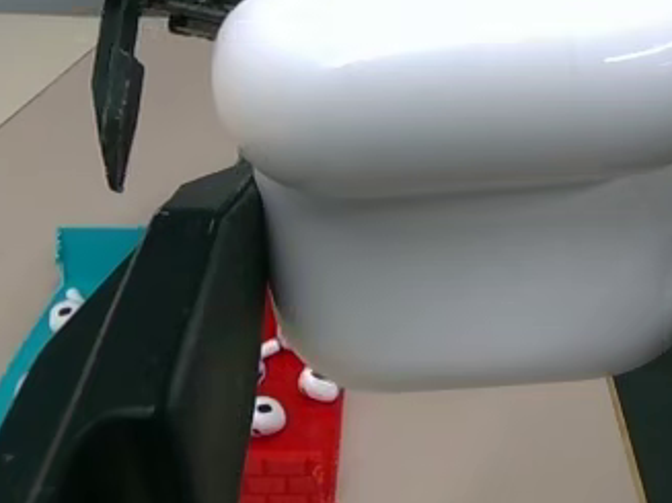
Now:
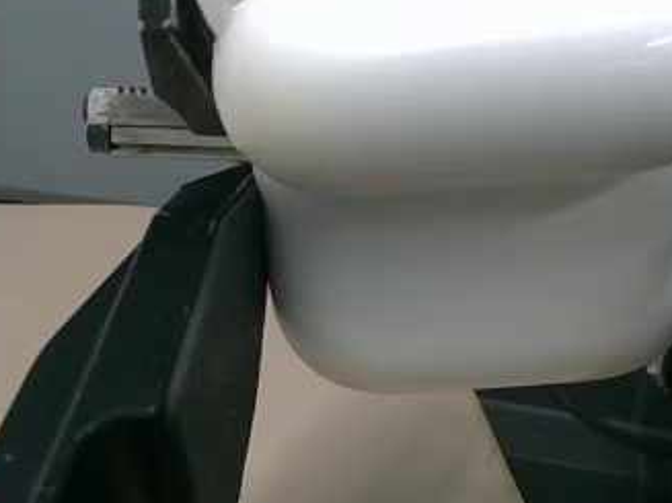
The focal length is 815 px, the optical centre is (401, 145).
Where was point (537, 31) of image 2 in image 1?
moved
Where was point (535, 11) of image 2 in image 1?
moved
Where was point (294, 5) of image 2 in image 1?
on the gripper
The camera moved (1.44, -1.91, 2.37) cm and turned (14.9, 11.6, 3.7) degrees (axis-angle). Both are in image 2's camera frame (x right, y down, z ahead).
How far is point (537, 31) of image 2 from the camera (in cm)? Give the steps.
Match in image 1: it moved, so can't triangulate
Estimated depth ≈ 7.2 cm
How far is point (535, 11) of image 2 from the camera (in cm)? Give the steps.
Match in image 1: it moved, so can't triangulate
Estimated depth ≈ 7.3 cm
